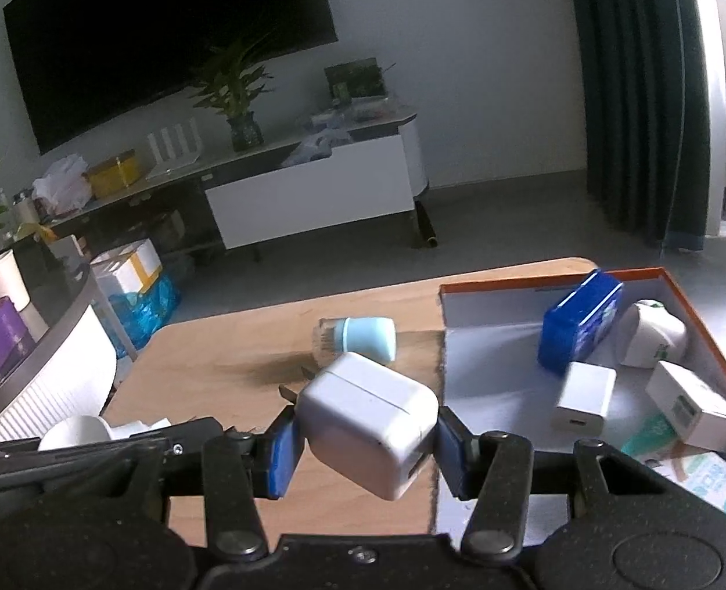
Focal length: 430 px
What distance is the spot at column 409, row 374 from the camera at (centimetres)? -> 37.6 centimetres
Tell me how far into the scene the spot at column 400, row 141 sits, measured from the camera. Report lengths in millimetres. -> 1133 millimetres
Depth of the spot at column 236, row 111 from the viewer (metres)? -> 1.294 metres
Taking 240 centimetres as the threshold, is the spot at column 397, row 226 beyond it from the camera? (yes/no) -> no
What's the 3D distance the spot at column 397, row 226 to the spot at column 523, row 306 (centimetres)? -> 121.7 centimetres
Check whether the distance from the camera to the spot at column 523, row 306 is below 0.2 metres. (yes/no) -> no
